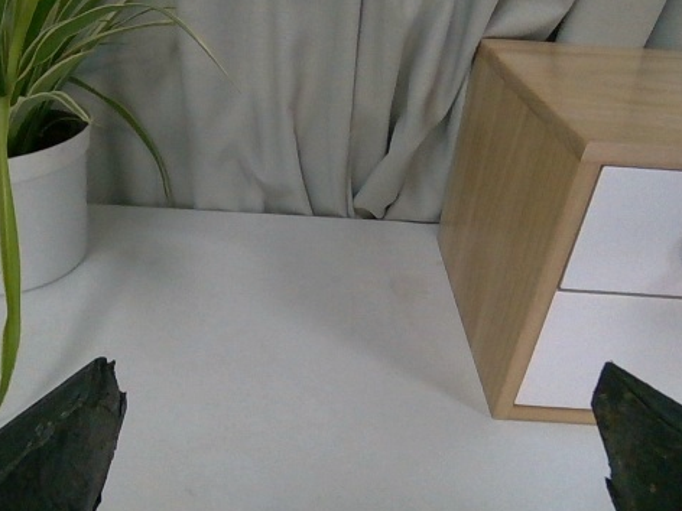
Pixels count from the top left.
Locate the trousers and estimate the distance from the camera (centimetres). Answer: I don't see any trousers in this image.
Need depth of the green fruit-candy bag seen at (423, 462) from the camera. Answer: I don't see a green fruit-candy bag.
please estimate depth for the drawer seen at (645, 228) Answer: 34.9 centimeters.
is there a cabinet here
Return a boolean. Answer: True
